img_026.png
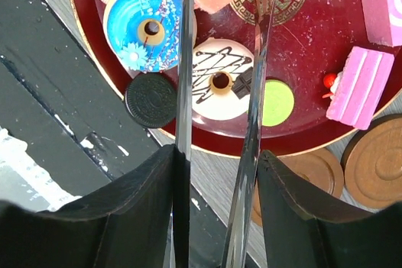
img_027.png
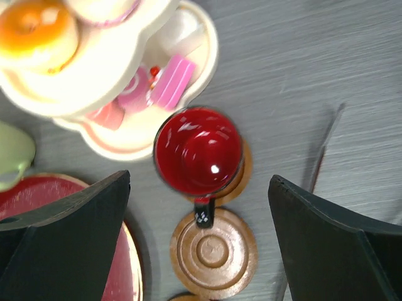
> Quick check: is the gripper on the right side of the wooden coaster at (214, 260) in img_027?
Nope.
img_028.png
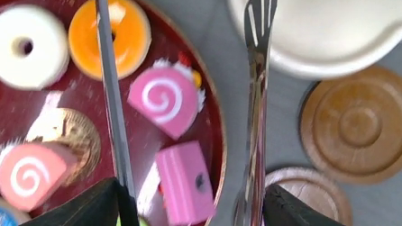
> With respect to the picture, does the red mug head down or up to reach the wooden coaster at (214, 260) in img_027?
down
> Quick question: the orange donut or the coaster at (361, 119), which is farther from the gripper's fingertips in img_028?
coaster
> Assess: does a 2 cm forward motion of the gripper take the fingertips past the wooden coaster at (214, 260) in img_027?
Yep.
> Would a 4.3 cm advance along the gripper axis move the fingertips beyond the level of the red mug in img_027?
Nope.
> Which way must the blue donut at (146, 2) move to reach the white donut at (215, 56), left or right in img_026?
right
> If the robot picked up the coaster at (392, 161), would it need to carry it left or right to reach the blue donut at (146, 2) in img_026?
left
